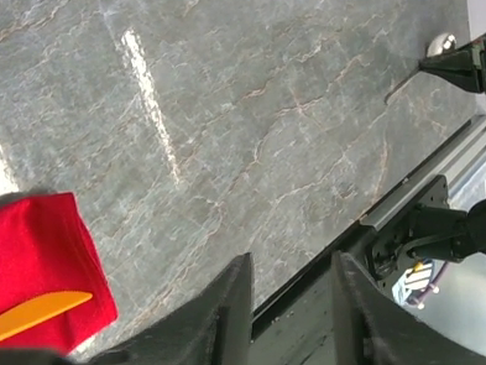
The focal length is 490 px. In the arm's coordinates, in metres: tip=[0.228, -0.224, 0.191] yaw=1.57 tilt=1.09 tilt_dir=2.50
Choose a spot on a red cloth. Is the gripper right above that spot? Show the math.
Red cloth: pixel (26, 249)
Spot straight below the gripper: (66, 220)
Gap right in the image: about -0.017 m
Gap up in the image: about -0.014 m
Image right, in the arm's axes = (cos(yaw), sin(yaw)) = (cos(1.57), sin(1.57)) = (0.001, 1.000)
Image up, in the arm's axes = (-sin(yaw), cos(yaw)) = (-1.000, 0.001)
Move = gap right * image right + gap up * image up = -0.017 * (0.001, 1.000) + (-0.014) * (-1.000, 0.001) = (0.014, -0.017) m
Target = tip + move = (0.228, -0.224) + (0.014, -0.017) = (0.242, -0.241) m
Distance to move = sqrt(0.014^2 + (-0.017)^2) = 0.022 m
Lined up (within 0.02 m)? 0.022 >= 0.02, so no
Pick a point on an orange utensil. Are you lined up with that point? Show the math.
Orange utensil: pixel (26, 316)
Spot straight below the gripper: (66, 220)
Gap right in the image: about -0.019 m
Gap up in the image: about -0.048 m
Image right, in the arm's axes = (cos(yaw), sin(yaw)) = (cos(1.57), sin(1.57)) = (0.001, 1.000)
Image up, in the arm's axes = (-sin(yaw), cos(yaw)) = (-1.000, 0.001)
Move = gap right * image right + gap up * image up = -0.019 * (0.001, 1.000) + (-0.048) * (-1.000, 0.001) = (0.048, -0.019) m
Target = tip + move = (0.228, -0.224) + (0.048, -0.019) = (0.276, -0.243) m
Distance to move = sqrt(0.048^2 + (-0.019)^2) = 0.052 m
Lined up (within 0.02 m)? 0.052 >= 0.02, so no
